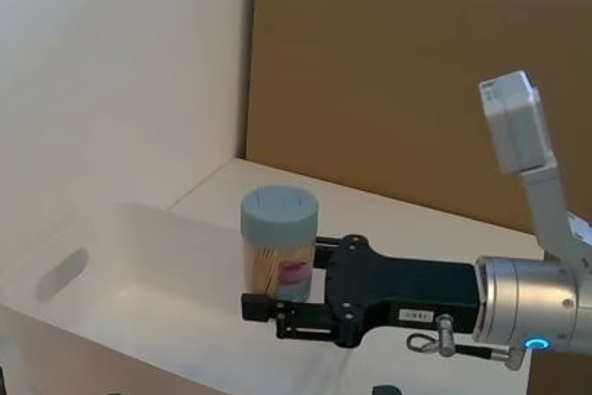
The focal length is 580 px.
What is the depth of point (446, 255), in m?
0.756
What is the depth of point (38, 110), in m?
0.559
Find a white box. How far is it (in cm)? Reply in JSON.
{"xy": [123, 306], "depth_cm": 64.2}
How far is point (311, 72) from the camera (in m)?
0.859
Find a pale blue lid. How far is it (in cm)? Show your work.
Pixel: (279, 212)
Opposite edges: (241, 216), (317, 216)
Apparent size = 317 - 241 = 76 px
Physical size ≈ 4.7 cm
Depth = focal length × physical size / apparent size = 580 × 4.7 / 76 = 35.9 cm
